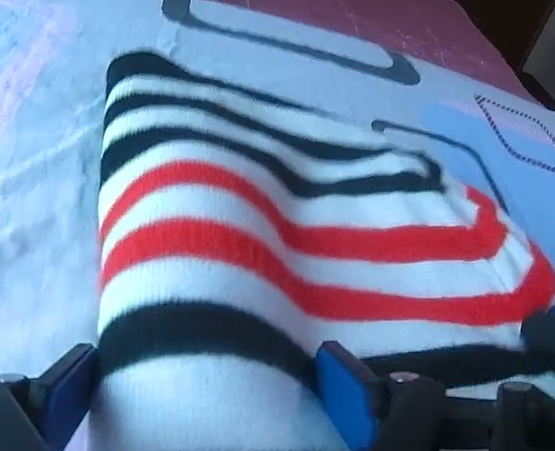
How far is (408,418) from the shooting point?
87mm

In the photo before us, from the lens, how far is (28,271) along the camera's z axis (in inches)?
8.30

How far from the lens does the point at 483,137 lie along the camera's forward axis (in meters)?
0.488

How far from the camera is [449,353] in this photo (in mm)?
188

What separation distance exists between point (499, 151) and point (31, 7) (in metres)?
0.460

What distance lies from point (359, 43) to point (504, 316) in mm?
425

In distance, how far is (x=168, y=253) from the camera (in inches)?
6.40

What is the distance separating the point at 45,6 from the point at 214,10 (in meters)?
0.175

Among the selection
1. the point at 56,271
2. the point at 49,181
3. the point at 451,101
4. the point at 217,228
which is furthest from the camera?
the point at 451,101

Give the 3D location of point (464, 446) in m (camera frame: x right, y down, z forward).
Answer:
(0.037, 0.041, 0.089)

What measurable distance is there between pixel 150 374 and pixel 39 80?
268 millimetres

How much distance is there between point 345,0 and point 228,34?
115.2cm

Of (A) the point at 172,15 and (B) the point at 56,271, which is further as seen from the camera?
(A) the point at 172,15

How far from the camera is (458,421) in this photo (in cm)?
9.0

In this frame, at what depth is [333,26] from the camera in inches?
49.40

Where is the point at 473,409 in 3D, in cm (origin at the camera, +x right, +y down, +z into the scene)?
(3.9, 3.6, 9.3)

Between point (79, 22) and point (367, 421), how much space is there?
0.411m

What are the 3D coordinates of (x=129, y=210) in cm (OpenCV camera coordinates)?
(-5.3, -0.5, 18.3)

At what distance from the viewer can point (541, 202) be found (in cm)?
43.3

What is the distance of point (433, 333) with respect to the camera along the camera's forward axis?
0.194 meters

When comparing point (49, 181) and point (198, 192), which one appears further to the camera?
point (49, 181)

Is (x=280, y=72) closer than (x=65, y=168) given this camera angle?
No

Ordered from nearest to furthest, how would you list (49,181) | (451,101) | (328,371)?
(328,371) < (49,181) < (451,101)
